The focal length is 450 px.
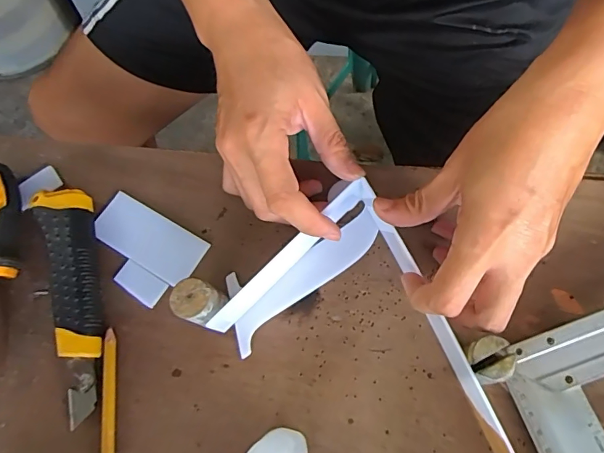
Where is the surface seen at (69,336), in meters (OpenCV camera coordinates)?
(-0.154, 0.072, 0.332)

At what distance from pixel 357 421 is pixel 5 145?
1.206ft

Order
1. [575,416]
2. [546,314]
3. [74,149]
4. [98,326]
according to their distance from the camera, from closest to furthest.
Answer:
[575,416], [546,314], [98,326], [74,149]

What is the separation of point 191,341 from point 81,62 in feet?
1.143

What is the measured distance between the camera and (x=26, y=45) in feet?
4.461

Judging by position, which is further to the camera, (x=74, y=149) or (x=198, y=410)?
(x=74, y=149)

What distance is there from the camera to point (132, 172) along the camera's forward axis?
384 millimetres

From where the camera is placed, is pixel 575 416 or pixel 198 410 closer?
pixel 575 416

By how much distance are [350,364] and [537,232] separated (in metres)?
0.151

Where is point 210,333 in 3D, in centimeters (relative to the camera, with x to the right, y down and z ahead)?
(-6.2, 7.2, 33.3)

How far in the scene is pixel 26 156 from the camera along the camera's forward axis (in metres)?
0.402

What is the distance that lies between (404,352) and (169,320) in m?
0.167

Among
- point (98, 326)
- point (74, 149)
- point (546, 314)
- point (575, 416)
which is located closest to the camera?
point (575, 416)

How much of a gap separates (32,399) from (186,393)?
0.342 feet

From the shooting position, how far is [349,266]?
33.3 cm

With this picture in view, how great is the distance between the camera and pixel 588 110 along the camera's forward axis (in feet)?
0.728

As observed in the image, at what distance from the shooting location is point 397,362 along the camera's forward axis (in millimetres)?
308

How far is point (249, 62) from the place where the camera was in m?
0.286

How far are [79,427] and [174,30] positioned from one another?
38.4 cm

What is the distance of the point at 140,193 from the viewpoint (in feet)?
1.250

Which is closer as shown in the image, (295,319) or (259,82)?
(259,82)

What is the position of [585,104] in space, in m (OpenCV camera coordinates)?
(0.151, -0.065, 0.221)

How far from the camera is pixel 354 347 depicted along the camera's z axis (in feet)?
1.036
